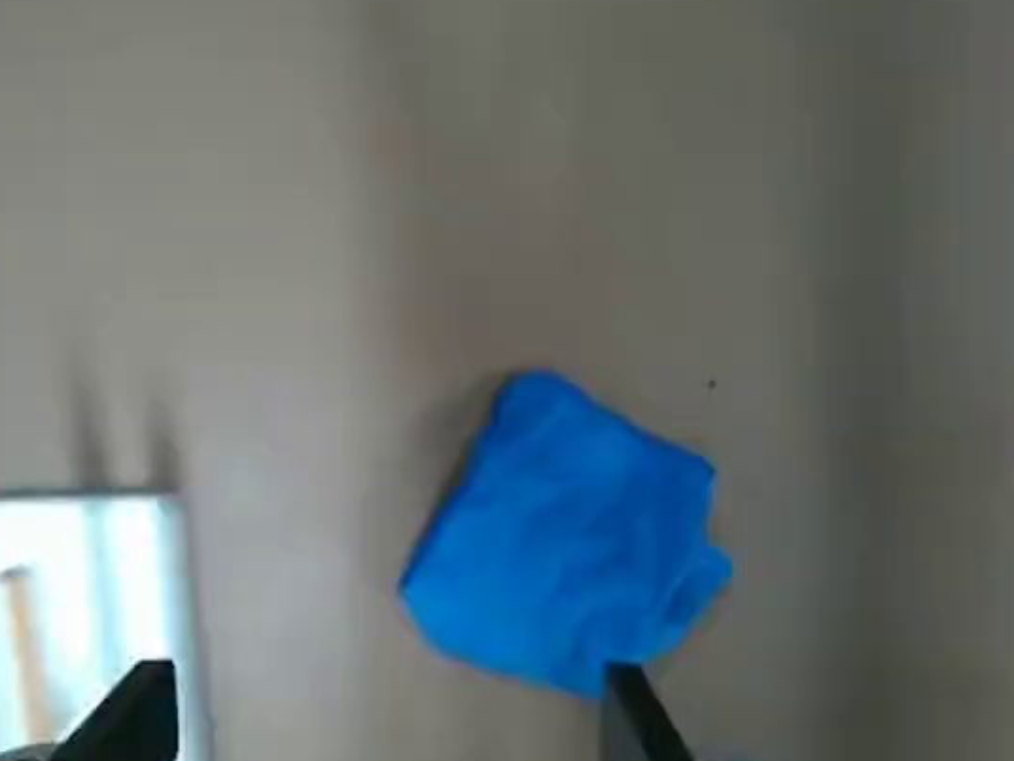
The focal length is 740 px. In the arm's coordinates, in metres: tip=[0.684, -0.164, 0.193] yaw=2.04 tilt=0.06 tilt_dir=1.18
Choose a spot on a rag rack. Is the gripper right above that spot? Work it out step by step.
Rag rack: at (91, 578)
Going straight down, the gripper lands at: (406, 474)
Error right in the image ≈ -0.150 m
Error up in the image ≈ -0.047 m
Image right, in the arm's axes = (cos(yaw), sin(yaw)) = (cos(2.04), sin(2.04)) = (-0.452, 0.892)
Image up, in the arm's axes = (-sin(yaw), cos(yaw)) = (-0.892, -0.452)
Move = error right × image right + error up × image up = -0.150 × (-0.452, 0.892) + (-0.047) × (-0.892, -0.452) = (0.110, -0.113) m
Target = tip + move = (0.684, -0.164) + (0.110, -0.113) = (0.794, -0.277) m
Length of the move = √(0.110² + (-0.113)²) = 0.158 m
Lined up (within 0.02 m)? 0.158 ≥ 0.02, so no
